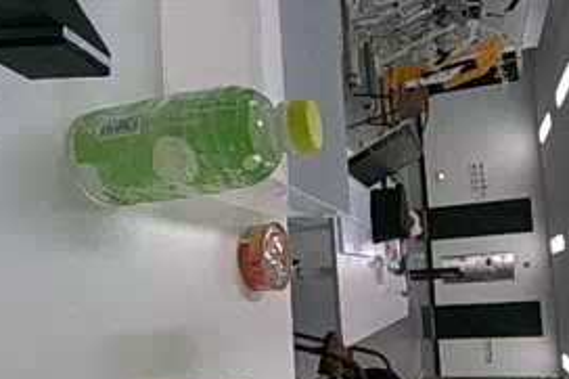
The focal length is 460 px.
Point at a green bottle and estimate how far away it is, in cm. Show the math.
Pixel: (183, 145)
Endpoints: (75, 161), (321, 125)
Apparent size = √((321 - 75)² + (161 - 125)²) = 249 px
Physical size ≈ 15.2 cm
Distance from the camera = focal length · physical size / apparent size = 460 · 15.2 / 249 = 28.1 cm
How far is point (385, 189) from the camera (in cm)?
162.3
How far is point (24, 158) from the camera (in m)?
0.250
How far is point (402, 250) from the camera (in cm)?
204.6
